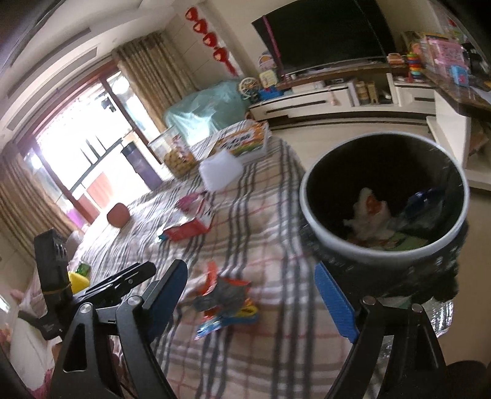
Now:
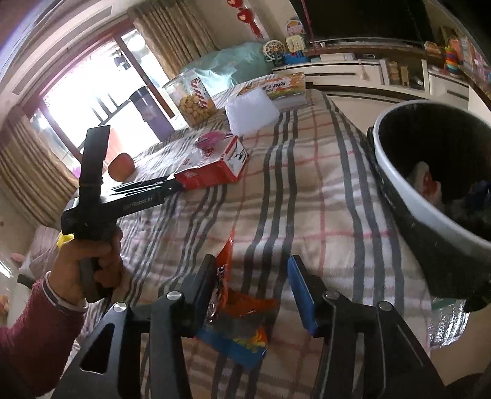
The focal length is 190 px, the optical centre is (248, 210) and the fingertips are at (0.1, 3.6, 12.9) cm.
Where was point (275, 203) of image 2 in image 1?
[236, 243]
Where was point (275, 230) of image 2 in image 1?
[235, 262]
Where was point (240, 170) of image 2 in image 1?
[210, 223]
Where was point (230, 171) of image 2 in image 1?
[202, 225]
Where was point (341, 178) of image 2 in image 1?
[277, 221]
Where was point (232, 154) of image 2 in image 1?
[202, 213]
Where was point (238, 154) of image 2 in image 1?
[207, 211]
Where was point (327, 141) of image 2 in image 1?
[272, 193]
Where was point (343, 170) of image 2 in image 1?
[279, 215]
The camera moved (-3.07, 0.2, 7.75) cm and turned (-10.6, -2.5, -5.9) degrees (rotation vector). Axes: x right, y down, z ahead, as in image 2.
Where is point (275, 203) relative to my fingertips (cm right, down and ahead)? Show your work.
In image 1: (236, 243)
Lens distortion: small
With the camera's turn undone = (236, 243) rotated by (10.6, 2.5, 5.9) degrees = (243, 207)
Parallax in x = 243 - 275 = -32 px
Pixels from centre = 243 - 248 = -5 px
Depth = (focal length * move right - pixels from centre * move ahead) / parallax = (190 * (-3.07) - (-5) * 7.75) / (-32) = (-583.3 - (-38.75)) / (-32) = -544.55 / (-32) = 17.0 cm
Right of the camera = (x - centre x) * depth / focal length = (275 - 248) * 17.0 / 190 = 2.4 cm
Down from the camera = (y - centre y) * depth / focal length = (203 - 210) * 17.0 / 190 = -0.6 cm
Offset = (right, down, depth) - fingertips = (2.4, -0.6, 17.0) - (0.1, 3.6, 12.9) = (2.3, -4.2, 4.1) cm
Would the fingertips close on that exact spot? no
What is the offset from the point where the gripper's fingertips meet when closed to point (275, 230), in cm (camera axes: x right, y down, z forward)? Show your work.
In image 1: (235, 262)
Lens distortion: small
With the camera's turn undone = (235, 262) rotated by (10.6, 2.5, 5.9) degrees = (240, 224)
Parallax in x = 240 - 275 = -35 px
Pixels from centre = 240 - 248 = -8 px
Depth = (focal length * move right - pixels from centre * move ahead) / parallax = (190 * (-3.07) - (-8) * 7.75) / (-35) = (-583.3 - (-62)) / (-35) = -521.3 / (-35) = 14.9 cm
Right of the camera = (x - centre x) * depth / focal length = (275 - 248) * 14.9 / 190 = 2.1 cm
Down from the camera = (y - centre y) * depth / focal length = (230 - 210) * 14.9 / 190 = 1.6 cm
Offset = (right, down, depth) - fingertips = (2.1, 1.6, 14.9) - (0.1, 3.6, 12.9) = (2.0, -2.0, 2.0) cm
Would the fingertips close on that exact spot? no
